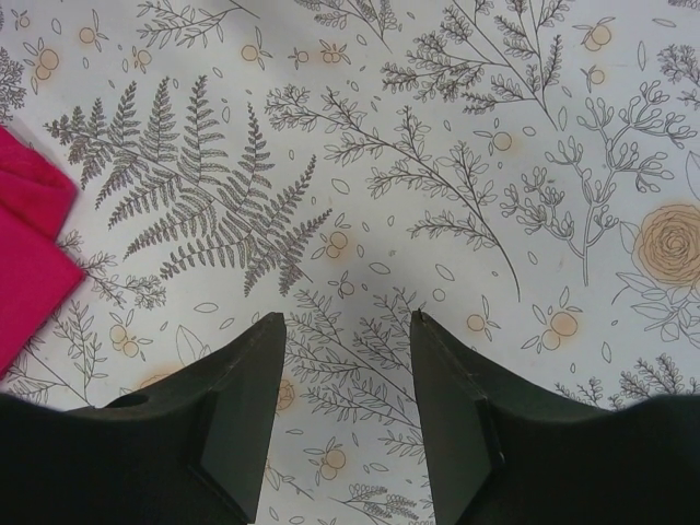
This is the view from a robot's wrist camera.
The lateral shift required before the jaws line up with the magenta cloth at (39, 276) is 154 millimetres to the left.
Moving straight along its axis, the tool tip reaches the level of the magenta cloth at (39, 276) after 51 millimetres.
